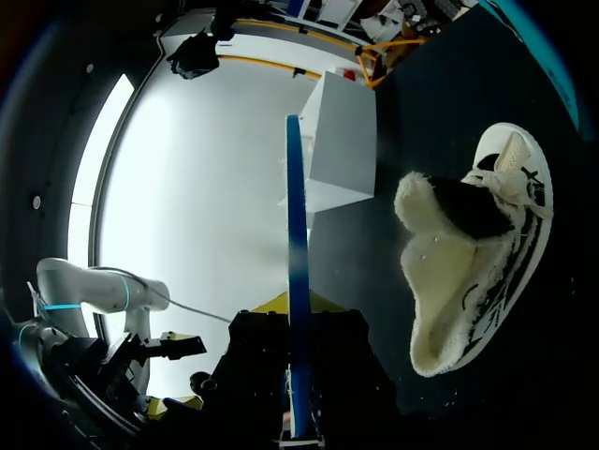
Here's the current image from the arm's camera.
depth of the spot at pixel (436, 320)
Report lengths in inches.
The depth is 5.9 inches.

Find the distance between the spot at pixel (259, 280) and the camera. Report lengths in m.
I'd say 1.586 metres.

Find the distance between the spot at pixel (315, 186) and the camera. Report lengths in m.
Depth: 0.375 metres.

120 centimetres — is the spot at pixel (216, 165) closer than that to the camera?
No.

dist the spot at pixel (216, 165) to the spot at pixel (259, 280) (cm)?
They're about 102.3 centimetres apart.

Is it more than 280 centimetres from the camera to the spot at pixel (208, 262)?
No.

